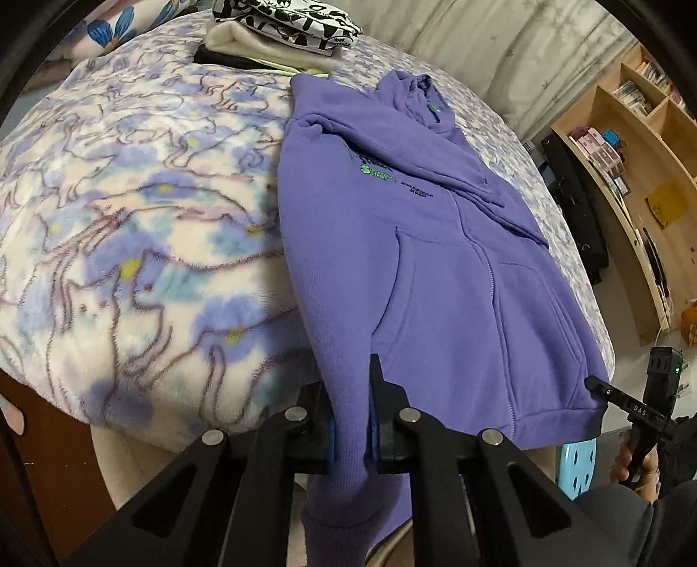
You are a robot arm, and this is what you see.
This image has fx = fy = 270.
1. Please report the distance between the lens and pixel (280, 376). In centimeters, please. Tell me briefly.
The distance between the lens and pixel (280, 376) is 13.9 cm.
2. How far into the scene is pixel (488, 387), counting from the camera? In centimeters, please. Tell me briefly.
Pixel (488, 387) sits 18.7 cm from the camera.
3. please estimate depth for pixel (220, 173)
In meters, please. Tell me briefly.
The camera sees pixel (220, 173) at a depth of 0.199 m.
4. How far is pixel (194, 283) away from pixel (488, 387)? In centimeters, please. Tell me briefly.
Pixel (488, 387) lies at a distance from pixel (194, 283) of about 22.3 cm.
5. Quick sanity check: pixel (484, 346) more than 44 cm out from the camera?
no
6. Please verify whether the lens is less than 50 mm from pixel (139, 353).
no
